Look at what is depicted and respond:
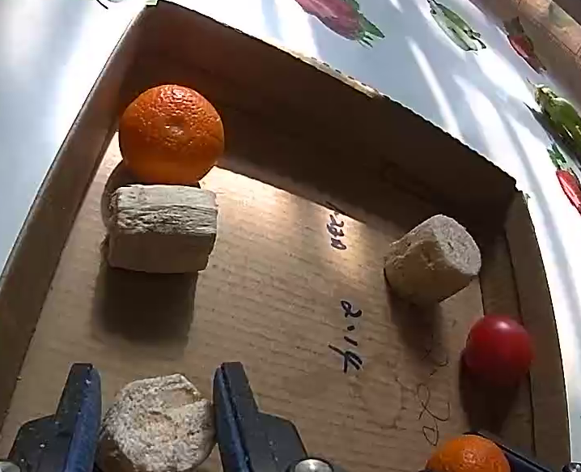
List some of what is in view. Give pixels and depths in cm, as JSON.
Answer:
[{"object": "pale cylindrical block", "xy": [156, 443], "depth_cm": 10.5}]

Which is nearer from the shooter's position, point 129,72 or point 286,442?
point 286,442

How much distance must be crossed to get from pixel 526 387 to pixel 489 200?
0.095 metres

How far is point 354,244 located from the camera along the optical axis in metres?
0.202

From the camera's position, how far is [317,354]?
166 millimetres

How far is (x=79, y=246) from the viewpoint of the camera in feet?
0.468

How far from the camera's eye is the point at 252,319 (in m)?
0.160

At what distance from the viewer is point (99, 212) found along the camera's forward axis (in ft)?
0.497

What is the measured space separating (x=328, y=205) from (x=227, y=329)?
0.075 m

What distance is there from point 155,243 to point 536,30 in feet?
2.113

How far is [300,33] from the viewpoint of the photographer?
28.0 cm

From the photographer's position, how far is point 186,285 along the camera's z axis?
154mm

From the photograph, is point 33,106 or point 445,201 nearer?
point 33,106

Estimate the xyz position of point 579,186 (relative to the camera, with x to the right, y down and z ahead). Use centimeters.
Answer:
(27.8, -4.6, 41.2)

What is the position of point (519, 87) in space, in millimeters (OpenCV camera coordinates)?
(242, -147, 455)

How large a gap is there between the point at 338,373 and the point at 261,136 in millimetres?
100

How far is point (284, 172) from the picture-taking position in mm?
202

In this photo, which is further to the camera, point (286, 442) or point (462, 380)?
point (462, 380)
